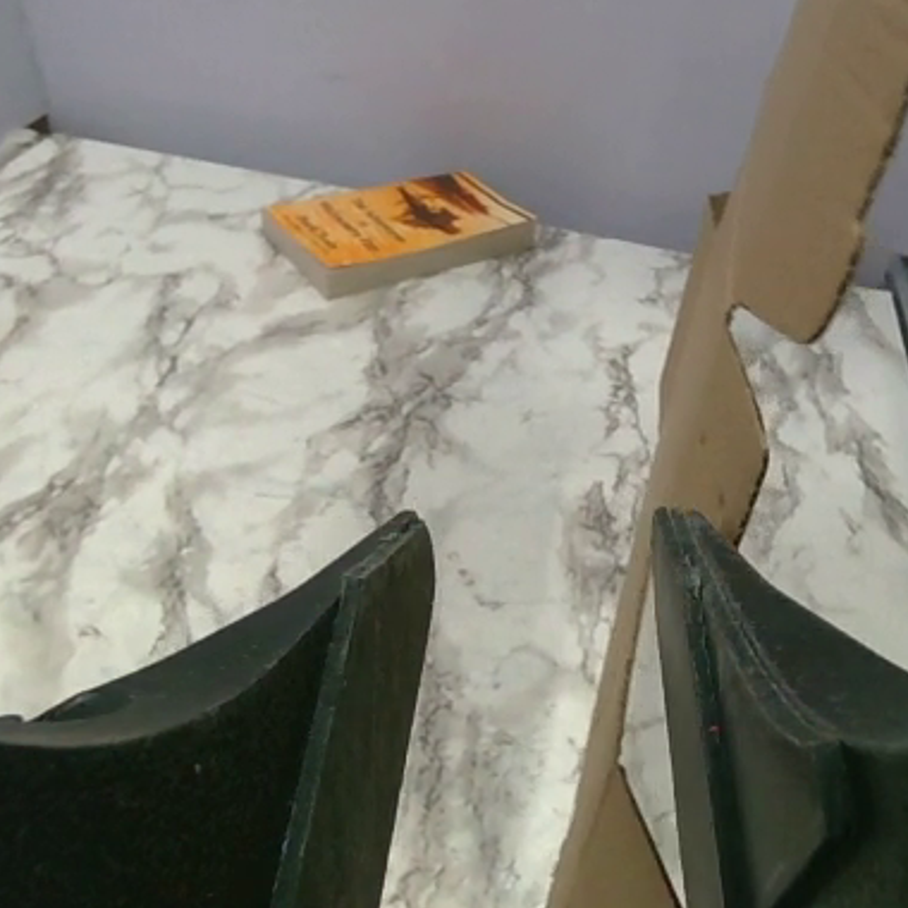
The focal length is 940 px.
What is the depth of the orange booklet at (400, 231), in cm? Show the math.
True size ≈ 18.5 cm
Edges: (285, 254), (520, 208)
Size in pixels = √((520 - 285)² + (254 - 208)²) = 239 px
Depth = focal length × true size / size in pixels = 940 × 18.5 / 239 = 72.8 cm
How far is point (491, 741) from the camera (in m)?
0.396
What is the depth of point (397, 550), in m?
0.122
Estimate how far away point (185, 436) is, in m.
0.515
